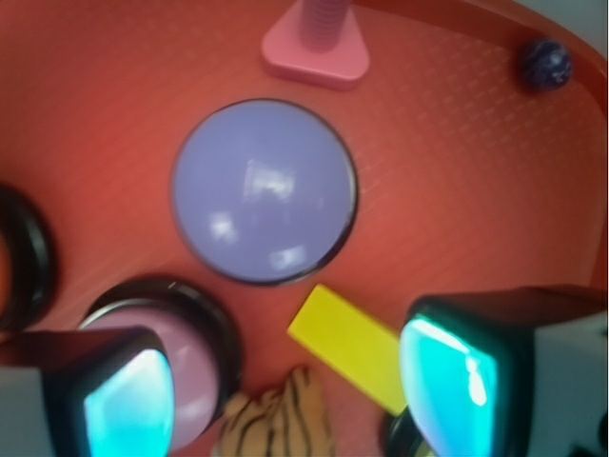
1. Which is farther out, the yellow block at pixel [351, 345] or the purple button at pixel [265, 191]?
The yellow block
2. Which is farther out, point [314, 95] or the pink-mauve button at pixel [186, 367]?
Point [314, 95]
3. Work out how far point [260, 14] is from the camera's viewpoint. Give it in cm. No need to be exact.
16cm
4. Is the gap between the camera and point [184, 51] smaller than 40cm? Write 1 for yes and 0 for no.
1
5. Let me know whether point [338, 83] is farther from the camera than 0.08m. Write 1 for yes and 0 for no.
1
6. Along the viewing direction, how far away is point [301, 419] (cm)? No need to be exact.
14cm
